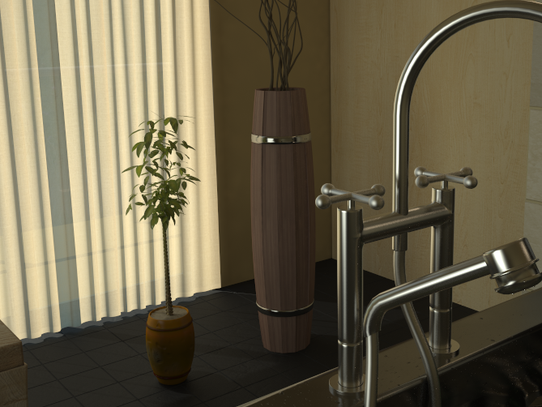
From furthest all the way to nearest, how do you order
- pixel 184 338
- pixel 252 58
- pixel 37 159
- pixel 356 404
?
pixel 252 58 > pixel 37 159 > pixel 184 338 > pixel 356 404

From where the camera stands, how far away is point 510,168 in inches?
109

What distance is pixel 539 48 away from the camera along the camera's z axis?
2.22 m

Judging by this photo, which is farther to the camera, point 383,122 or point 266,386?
point 383,122

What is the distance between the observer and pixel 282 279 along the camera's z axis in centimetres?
261

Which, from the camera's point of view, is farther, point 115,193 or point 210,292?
point 210,292

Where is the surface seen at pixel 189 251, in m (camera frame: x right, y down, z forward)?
(-0.36, 0.21, 3.22)

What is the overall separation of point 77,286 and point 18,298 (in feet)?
0.74

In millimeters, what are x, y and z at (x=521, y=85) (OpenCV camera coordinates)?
(951, -448, 2669)

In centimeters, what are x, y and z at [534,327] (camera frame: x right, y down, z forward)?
(38, 18, 103)

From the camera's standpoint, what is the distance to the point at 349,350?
0.86 meters

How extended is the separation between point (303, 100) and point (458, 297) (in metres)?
1.19

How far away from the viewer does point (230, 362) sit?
8.70ft

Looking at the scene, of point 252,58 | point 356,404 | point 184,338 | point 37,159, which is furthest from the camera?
point 252,58

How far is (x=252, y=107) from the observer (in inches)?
131

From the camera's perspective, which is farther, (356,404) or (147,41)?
(147,41)

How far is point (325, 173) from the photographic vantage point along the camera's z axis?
3666 mm

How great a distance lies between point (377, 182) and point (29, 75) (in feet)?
5.29

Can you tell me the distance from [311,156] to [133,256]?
960 millimetres

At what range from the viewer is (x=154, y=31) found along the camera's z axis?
2961 millimetres

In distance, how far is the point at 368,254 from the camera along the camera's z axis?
3550 millimetres

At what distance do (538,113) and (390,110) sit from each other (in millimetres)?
1055

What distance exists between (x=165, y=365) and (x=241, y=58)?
4.79 ft
